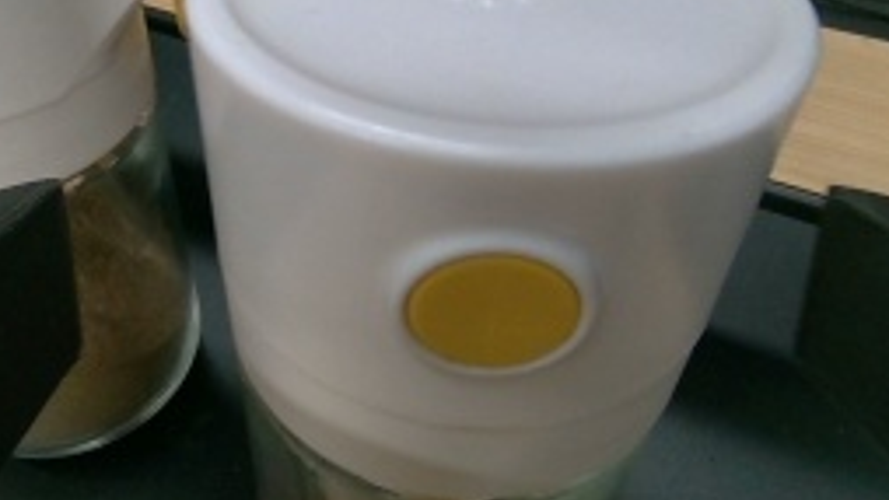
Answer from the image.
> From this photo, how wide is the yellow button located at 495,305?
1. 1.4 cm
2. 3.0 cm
1
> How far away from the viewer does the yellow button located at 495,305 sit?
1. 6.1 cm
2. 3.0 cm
1
